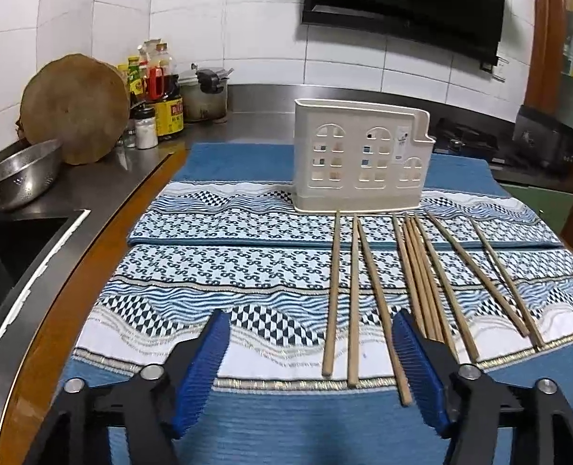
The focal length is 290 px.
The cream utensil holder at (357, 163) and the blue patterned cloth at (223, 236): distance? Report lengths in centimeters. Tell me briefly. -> Somewhere around 18.7 cm.
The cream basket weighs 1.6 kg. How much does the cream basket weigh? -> The cream basket weighs 1.6 kg.
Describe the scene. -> A kitchen table is covered with a blue, black and white patterned cloth, with wooden chopsticks laid out near a cream plastic basket. Steel counters behind and to the left hold a metal bowl, a round wooden board, bottles and a pot. Two dark gripper fingers reach in from the bottom of the view.
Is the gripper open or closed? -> The gripper is open.
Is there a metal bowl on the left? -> Yes, there is.
